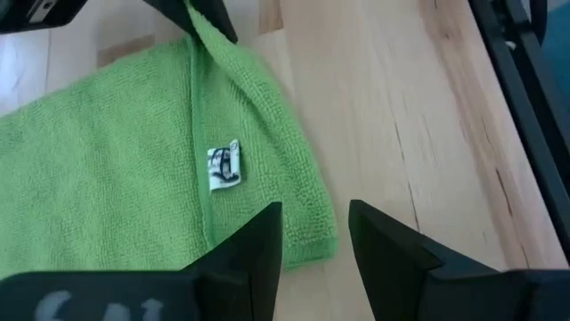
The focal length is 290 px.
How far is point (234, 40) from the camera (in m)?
0.169
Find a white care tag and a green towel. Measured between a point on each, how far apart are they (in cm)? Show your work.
White care tag: at (224, 174), depth ≈ 15.1 cm
Green towel: at (111, 208), depth ≈ 17.2 cm
Offset across the image ≈ 7.6 cm
Depth offset = 17.2 − 15.1 = 2.1 cm
Distance = √(offset across the image² + depth offset²) = √(7.6² + 2.1²) = 7.9 cm
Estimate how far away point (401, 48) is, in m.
0.161
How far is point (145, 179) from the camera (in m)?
0.170
